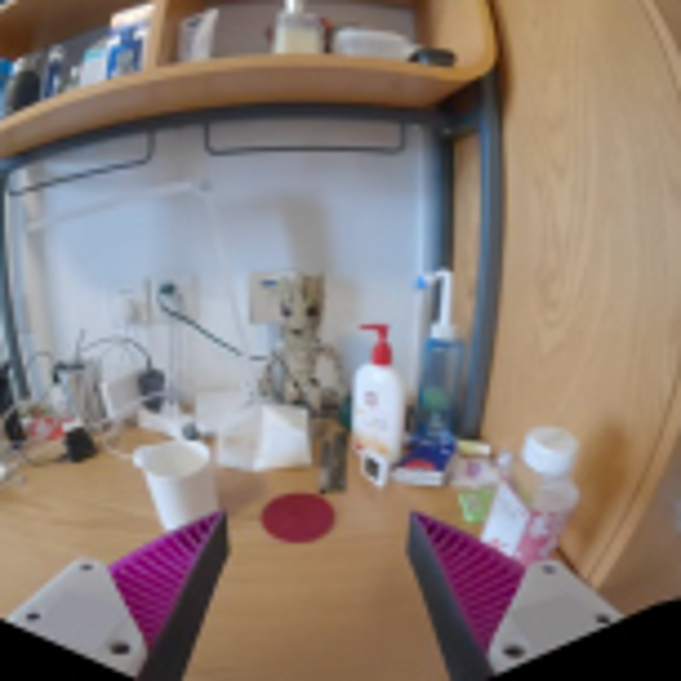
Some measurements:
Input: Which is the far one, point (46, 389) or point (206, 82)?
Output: point (46, 389)
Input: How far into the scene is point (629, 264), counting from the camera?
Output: about 10.7 inches
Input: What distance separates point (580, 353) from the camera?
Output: about 13.8 inches
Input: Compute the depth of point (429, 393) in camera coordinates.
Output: about 22.5 inches
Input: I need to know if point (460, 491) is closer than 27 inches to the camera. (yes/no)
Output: yes
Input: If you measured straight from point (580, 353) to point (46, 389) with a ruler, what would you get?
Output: about 35.8 inches
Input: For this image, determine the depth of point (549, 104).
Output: about 13.1 inches
